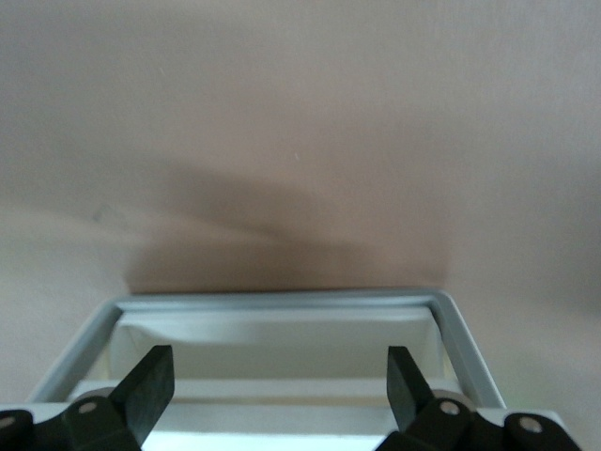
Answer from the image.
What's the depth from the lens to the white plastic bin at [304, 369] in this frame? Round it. Close to 32cm.
